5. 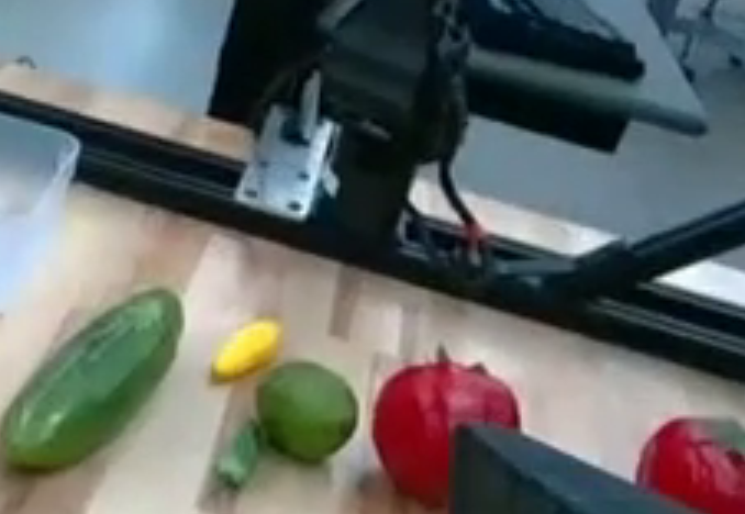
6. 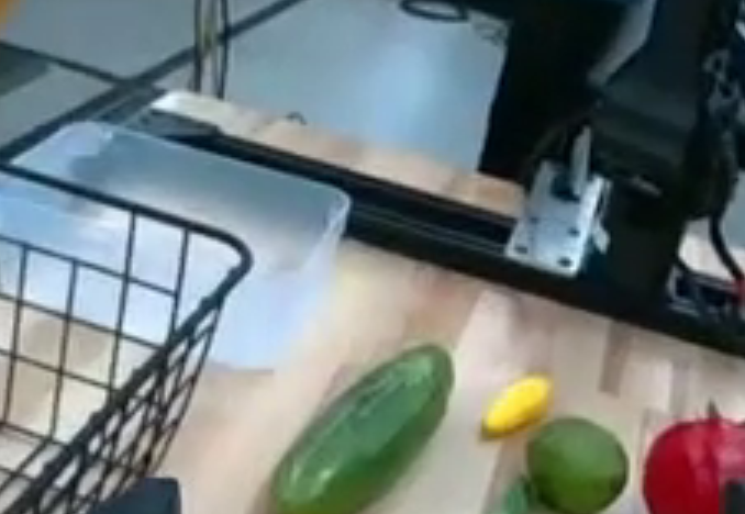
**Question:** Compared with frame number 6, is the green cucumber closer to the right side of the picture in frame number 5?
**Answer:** no

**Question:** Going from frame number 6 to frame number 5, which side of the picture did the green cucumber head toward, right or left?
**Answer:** left

